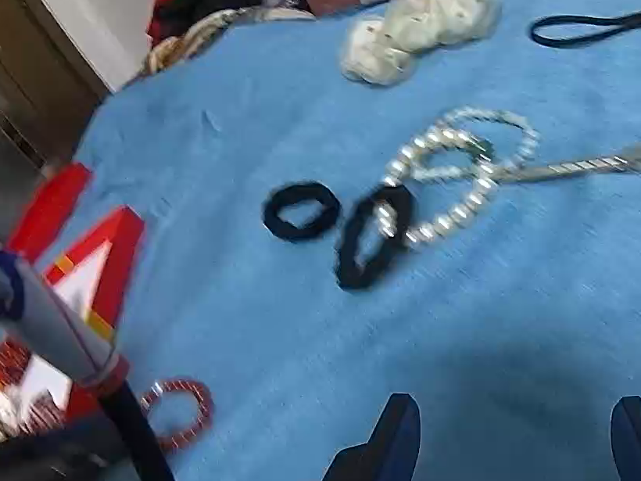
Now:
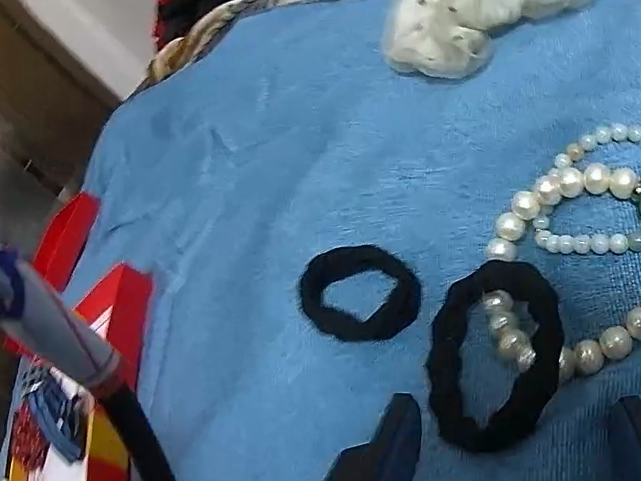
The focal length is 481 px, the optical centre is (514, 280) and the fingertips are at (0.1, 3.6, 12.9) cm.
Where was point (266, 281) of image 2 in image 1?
[237, 211]
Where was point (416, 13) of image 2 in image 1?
[365, 37]
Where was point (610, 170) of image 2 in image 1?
[457, 132]
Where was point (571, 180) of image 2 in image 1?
[435, 139]
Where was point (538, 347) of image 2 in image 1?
[397, 229]
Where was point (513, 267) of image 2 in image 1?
[395, 189]
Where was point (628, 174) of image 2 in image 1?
[467, 135]
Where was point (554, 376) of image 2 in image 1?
[403, 241]
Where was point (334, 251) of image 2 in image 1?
[289, 188]
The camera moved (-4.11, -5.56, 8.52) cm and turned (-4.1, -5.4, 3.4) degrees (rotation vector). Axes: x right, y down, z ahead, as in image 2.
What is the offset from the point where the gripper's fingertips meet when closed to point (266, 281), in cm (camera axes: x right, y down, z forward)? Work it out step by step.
Match in image 1: (237, 211)
Lens distortion: too large to triangulate
Depth by eye: about 20.9 cm
Right of the camera: about -11.9 cm
Down from the camera: about 0.0 cm
From the fingertips = (right, down, depth) - fingertips = (-11.9, 0.0, 20.9) - (0.1, 3.6, 12.9) = (-12.0, -3.6, 8.0) cm
Would the fingertips close on that exact spot? no
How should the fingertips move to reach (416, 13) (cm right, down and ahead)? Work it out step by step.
Match in image 1: (365, 37)
Lens distortion: too large to triangulate
Depth by eye: about 23.1 cm
Right of the camera: about -5.4 cm
Down from the camera: about -14.7 cm
From the fingertips = (right, down, depth) - fingertips = (-5.4, -14.7, 23.1) - (0.1, 3.6, 12.9) = (-5.5, -18.3, 10.2) cm
Would the fingertips close on that exact spot? no
